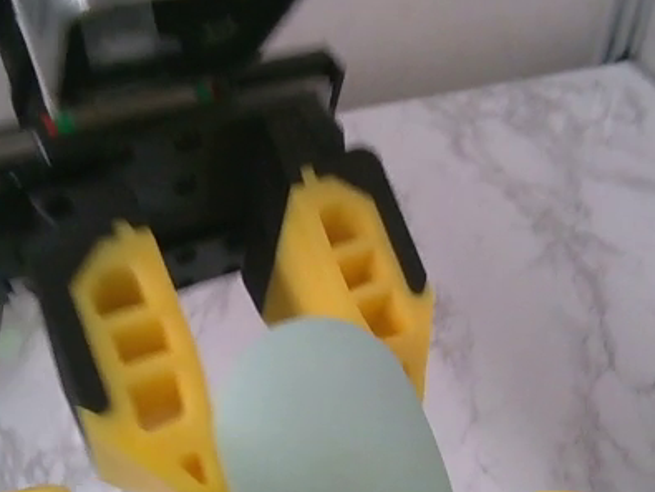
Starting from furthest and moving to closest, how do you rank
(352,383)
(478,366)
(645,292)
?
(645,292), (478,366), (352,383)

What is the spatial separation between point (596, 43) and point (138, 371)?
0.853 meters

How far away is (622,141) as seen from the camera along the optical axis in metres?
0.677

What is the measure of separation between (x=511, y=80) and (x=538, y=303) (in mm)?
419

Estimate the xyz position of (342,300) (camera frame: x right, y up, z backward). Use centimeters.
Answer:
(0.3, -1.3, -15.3)

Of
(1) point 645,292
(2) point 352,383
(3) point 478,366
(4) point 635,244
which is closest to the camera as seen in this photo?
(2) point 352,383

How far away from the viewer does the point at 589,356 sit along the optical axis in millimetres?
486

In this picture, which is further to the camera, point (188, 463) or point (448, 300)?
point (448, 300)

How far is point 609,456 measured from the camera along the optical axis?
16.88 inches

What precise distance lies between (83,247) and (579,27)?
82.0 centimetres

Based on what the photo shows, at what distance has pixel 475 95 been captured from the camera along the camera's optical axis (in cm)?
75.9

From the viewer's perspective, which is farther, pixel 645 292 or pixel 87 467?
pixel 645 292

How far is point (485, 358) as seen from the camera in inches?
19.38

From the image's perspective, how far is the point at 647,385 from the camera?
1.532 ft

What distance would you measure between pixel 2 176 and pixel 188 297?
420mm

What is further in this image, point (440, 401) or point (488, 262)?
point (488, 262)

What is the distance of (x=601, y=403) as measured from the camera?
45.8 cm

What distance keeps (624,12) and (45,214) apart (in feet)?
2.727

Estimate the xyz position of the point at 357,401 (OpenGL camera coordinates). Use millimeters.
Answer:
(6, -30, -125)

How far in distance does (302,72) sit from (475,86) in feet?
2.338

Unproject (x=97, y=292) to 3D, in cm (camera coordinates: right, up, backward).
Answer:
(-4.9, -1.0, -13.5)

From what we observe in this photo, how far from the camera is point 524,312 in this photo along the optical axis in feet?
1.713

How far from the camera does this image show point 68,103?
5.18 inches
